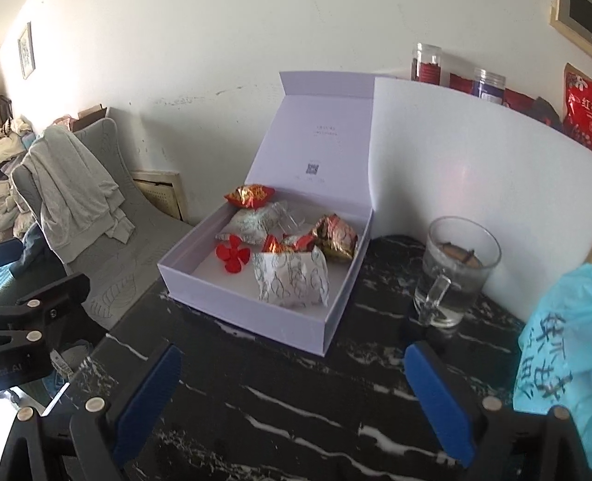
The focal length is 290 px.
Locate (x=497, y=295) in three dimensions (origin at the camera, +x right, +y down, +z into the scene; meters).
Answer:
(0.284, 0.072, 0.323)

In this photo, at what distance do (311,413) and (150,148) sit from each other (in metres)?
1.040

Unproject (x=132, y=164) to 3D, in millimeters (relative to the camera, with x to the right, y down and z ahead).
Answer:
(-681, -332, 1032)

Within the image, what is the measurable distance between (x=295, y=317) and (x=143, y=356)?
0.195 m

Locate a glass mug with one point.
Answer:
(455, 272)

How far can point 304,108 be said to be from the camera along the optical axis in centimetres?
50.9

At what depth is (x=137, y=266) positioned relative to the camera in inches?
32.37

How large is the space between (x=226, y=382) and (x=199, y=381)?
30mm

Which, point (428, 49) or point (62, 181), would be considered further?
point (62, 181)

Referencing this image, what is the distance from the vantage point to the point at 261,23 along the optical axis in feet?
1.796

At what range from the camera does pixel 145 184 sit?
40.70 inches

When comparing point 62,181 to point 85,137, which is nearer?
point 62,181

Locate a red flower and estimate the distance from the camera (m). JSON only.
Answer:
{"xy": [233, 253], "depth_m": 0.391}

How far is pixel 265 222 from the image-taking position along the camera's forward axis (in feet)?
1.390

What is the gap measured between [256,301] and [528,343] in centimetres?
28.7

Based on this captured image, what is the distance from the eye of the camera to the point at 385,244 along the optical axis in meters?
0.440

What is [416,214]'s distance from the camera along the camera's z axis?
0.415 meters

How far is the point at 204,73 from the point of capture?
686 mm
